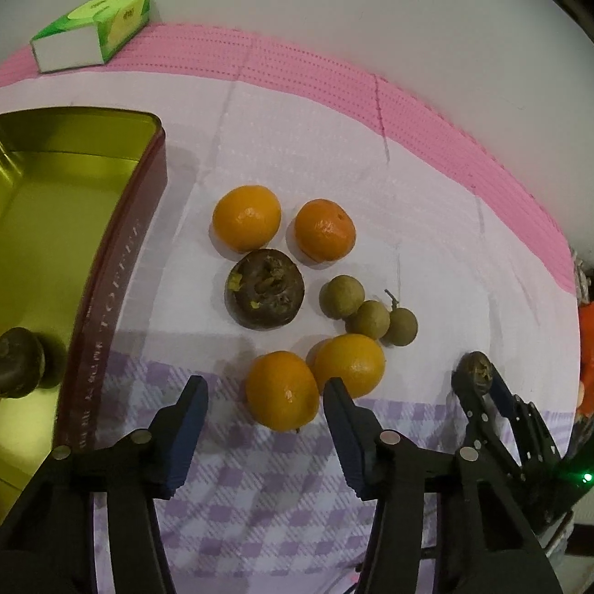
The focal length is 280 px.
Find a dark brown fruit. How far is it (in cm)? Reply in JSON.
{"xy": [264, 287], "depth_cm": 14.0}
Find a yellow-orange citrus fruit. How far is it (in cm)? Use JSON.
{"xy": [246, 217], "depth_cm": 13.7}
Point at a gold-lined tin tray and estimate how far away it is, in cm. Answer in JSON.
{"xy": [33, 223], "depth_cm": 13.4}
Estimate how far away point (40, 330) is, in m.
0.126
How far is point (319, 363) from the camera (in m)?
0.146
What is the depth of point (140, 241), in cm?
14.6
